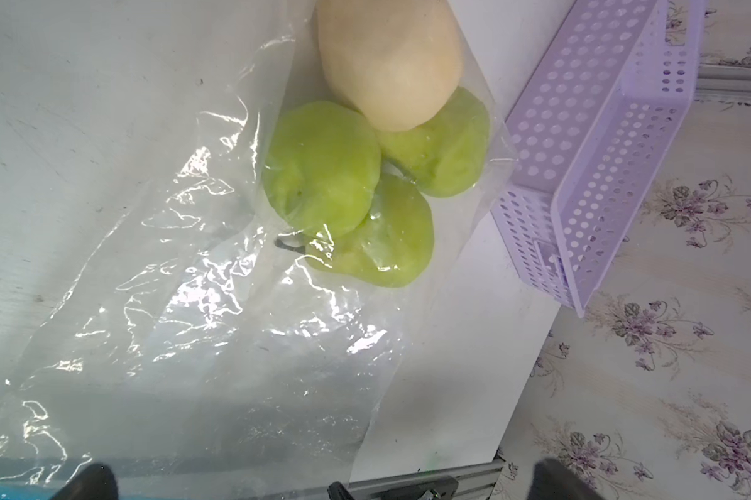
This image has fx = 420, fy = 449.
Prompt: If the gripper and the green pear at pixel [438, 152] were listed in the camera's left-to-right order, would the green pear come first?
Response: no

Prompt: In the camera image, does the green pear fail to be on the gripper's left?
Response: yes

